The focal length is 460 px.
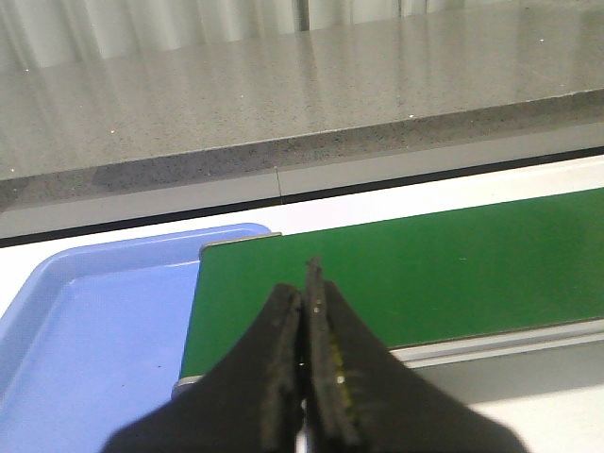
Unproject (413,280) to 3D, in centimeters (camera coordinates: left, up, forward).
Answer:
(-8.7, -5.9, 36.5)

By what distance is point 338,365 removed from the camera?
0.256 feet

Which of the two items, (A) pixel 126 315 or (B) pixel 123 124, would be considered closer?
(A) pixel 126 315

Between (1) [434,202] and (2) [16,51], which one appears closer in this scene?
(1) [434,202]

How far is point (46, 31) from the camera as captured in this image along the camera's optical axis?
3.425ft

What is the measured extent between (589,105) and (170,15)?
85.9cm

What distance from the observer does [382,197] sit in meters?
0.608

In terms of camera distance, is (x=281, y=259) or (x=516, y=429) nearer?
(x=516, y=429)

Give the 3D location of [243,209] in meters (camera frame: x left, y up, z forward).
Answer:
(0.081, -0.006, 0.629)

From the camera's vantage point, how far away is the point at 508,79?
66.7 centimetres

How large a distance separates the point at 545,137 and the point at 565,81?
0.280 ft

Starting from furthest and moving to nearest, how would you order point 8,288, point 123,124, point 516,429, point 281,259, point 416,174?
1. point 123,124
2. point 416,174
3. point 8,288
4. point 281,259
5. point 516,429

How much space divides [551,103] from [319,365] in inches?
24.20

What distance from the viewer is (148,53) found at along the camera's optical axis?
3.619 feet

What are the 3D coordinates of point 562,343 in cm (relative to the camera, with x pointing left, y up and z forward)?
(-17.7, -9.3, 31.7)

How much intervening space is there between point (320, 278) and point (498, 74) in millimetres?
685

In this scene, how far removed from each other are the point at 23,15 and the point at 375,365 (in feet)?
3.998

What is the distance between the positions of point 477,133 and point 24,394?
56.6 centimetres

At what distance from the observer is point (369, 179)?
625mm

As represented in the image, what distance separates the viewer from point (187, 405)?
68 millimetres

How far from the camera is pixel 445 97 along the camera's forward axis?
2.090 feet

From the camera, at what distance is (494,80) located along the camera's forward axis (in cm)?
67.1

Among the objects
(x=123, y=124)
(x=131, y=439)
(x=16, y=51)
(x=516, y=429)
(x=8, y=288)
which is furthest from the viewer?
(x=16, y=51)
